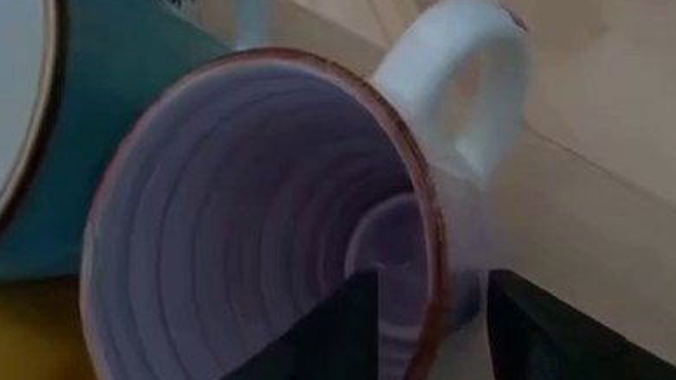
**Looking through the gripper camera, what's the vertical distance between the gripper's aim line and the handle near x=464, y=27? Round it. Answer in a sentence.**
Measured in the wrist cam image, the handle near x=464, y=27's vertical distance from the end effector's aim line is 5 centimeters up.

**Relative to my fingertips, how far to the side is the purple-banded white mug near x=302, y=131? Round it. Answer in a sentence.**
Centering the tool tip on the purple-banded white mug near x=302, y=131 calls for a sideways translation of 3 centimeters left.

**What's the range from the camera to the handle near x=464, y=27? Round it. Answer in a sentence.**
The distance between the lens and the handle near x=464, y=27 is 11 centimeters.

**Need the left-right offset of the teal mug near x=11, y=49 wrt the fingertips. Round it. Answer in a sentence.**
The lateral offset of the teal mug near x=11, y=49 from the gripper fingertips is 9 centimeters left.

**Report the distance the purple-banded white mug near x=302, y=131 lies ahead of the fingertips along the gripper's heading. Round it. Answer in a sentence.**
For the fingertips to be even with the purple-banded white mug near x=302, y=131, the arm must advance 3 centimeters.

**Please tell me if, in the camera image, the end effector must shift up or down to be aimed at the purple-banded white mug near x=302, y=131. Answer in a sentence.**
In image space, the end effector points at the purple-banded white mug near x=302, y=131 after moving up.

**Depth to the teal mug near x=11, y=49, please. Round it. Answer in a sentence.**
Looking through the camera, the teal mug near x=11, y=49 is about 12 centimeters away.

